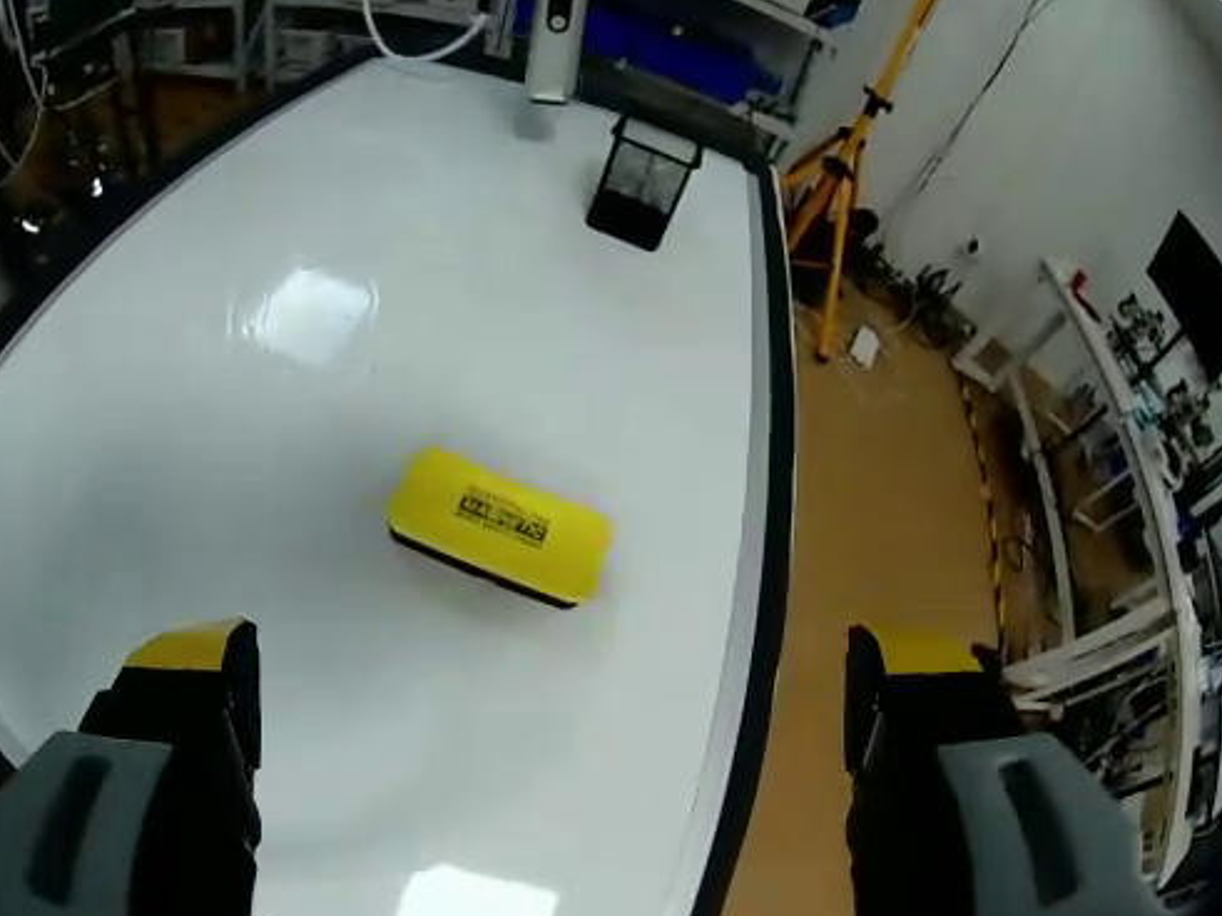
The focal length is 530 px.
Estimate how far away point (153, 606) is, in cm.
20.3
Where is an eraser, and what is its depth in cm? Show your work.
Location: (499, 523)
Edges: (397, 486), (602, 569)
Apparent span = √((602 - 397)² + (569 - 486)²) = 221 px
Actual span ≈ 11.2 cm
Depth = focal length · actual span / apparent span = 530 · 11.2 / 221 = 26.9 cm
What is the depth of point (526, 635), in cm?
25.0
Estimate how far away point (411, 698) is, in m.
0.218
